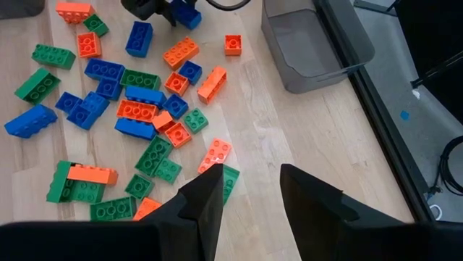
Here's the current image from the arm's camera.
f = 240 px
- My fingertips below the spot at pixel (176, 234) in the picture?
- no
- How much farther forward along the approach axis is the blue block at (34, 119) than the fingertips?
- 0.274 m
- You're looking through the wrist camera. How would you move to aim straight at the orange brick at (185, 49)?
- 0.101 m left and 0.045 m up
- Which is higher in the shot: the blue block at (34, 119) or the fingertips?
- the blue block at (34, 119)
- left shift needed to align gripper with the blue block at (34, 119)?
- yes
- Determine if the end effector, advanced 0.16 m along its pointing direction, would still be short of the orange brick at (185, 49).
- yes
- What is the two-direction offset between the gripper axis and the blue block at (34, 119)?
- 0.343 m left and 0.062 m down
